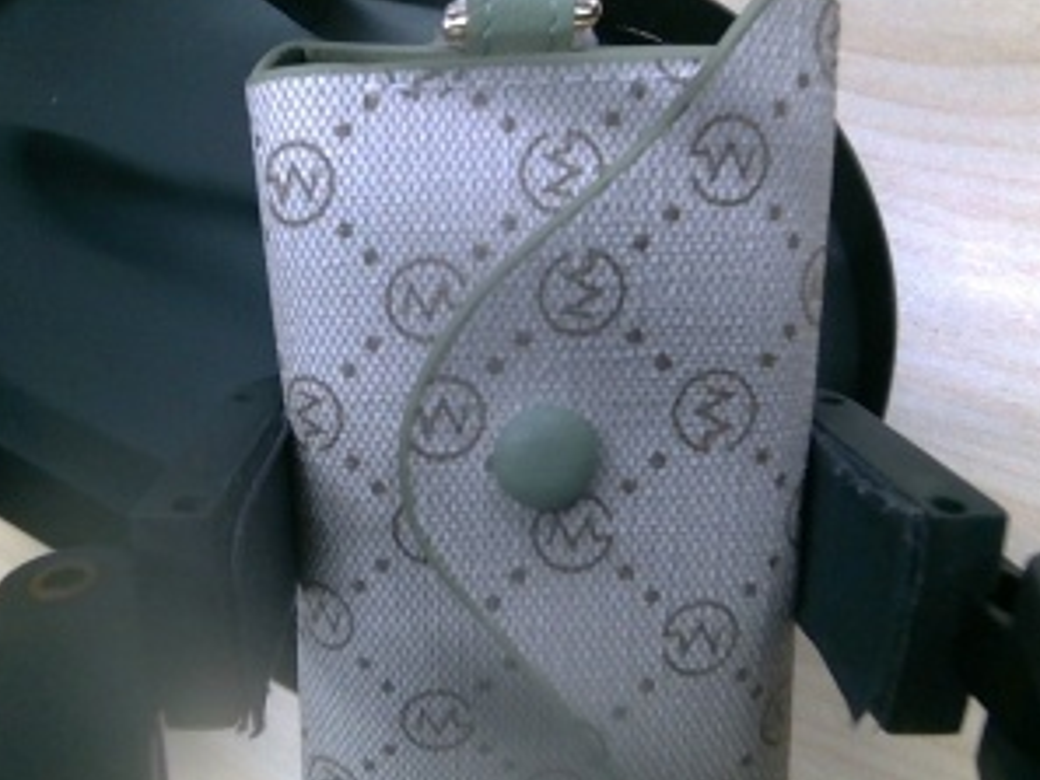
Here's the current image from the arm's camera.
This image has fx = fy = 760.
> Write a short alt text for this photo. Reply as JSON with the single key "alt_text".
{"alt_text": "A patterned fabric case with green trim held between two dark gripper jaws"}
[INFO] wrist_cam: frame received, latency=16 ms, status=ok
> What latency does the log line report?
16 ms
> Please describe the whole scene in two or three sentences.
Two dark gripper jaws hold a silvery-grey case with green trim, a curved flap and a repeating pattern of circled letter-like marks. Behind it is a large dark object with a rounded edge, resting on a pale surface that looks like wood grain.
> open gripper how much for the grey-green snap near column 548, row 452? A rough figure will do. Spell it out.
Ten millimetres
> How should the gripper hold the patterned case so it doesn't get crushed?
Gently, by its two sides
